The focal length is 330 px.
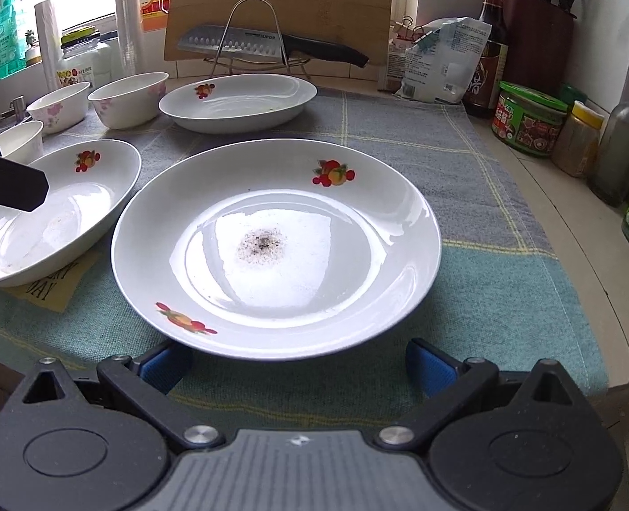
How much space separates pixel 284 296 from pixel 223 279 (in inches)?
1.38

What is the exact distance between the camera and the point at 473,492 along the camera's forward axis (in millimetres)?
38

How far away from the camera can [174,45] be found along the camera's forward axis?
1.266 feet

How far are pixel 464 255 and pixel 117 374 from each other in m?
0.204

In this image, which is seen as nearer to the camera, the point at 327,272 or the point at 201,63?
the point at 327,272

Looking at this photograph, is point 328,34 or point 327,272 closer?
point 327,272

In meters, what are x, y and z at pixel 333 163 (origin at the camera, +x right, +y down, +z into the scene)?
(0.014, -0.065, 0.232)

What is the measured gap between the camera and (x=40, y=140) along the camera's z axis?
0.250 m

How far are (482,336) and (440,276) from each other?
0.046 metres

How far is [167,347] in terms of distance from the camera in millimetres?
105

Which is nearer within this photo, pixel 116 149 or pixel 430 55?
pixel 116 149

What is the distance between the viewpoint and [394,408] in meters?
0.133

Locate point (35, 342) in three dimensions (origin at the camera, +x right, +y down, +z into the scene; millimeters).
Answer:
(-164, 51, 141)

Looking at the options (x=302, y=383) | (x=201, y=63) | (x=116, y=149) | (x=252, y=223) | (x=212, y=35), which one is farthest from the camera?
(x=201, y=63)

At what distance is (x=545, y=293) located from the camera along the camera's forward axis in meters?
0.184

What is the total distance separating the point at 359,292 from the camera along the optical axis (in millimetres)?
171

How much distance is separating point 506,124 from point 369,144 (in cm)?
21.5

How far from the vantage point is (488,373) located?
0.251ft

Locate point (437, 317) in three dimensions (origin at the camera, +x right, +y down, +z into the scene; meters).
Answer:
(0.066, 0.033, 0.169)

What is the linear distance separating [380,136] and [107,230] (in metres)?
0.279

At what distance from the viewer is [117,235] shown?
0.515 feet

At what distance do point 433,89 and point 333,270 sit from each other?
0.379 m

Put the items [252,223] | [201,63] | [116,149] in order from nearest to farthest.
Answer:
[252,223], [116,149], [201,63]
